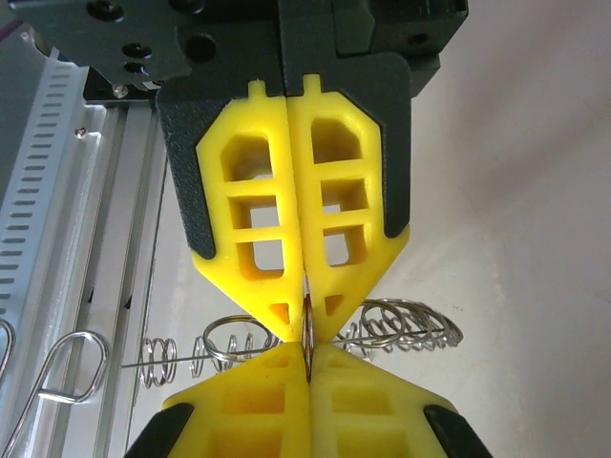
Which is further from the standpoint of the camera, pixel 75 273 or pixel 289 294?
pixel 75 273

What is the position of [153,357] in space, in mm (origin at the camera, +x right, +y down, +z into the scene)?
(-106, 90, 263)

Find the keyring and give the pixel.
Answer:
(402, 328)

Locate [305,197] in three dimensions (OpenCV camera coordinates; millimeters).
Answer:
(0, -7, 86)

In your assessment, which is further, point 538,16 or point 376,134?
point 538,16

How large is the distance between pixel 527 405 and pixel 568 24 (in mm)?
363

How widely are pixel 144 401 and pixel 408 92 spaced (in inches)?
10.24

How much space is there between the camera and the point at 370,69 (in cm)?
7.9

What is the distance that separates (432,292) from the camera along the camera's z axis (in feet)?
0.91

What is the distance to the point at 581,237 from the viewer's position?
0.954 feet

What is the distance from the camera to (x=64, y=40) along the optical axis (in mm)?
80

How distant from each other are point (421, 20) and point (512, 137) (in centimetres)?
27.6

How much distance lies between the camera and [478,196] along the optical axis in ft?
1.00

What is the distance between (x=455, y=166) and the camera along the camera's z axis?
314 millimetres

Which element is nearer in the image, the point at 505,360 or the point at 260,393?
the point at 260,393

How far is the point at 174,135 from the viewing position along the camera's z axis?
0.265 feet

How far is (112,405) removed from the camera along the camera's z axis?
25.1 cm

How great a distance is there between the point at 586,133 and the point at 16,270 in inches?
19.05
